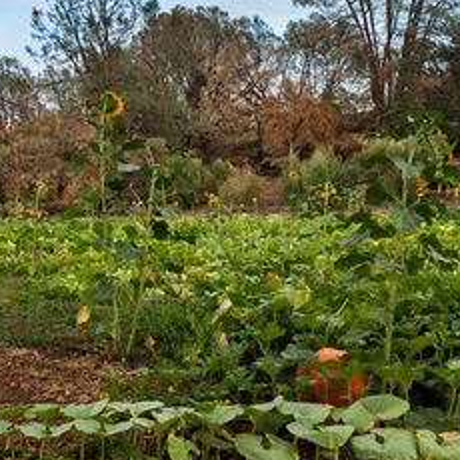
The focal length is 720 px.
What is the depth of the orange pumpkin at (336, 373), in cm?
218.0
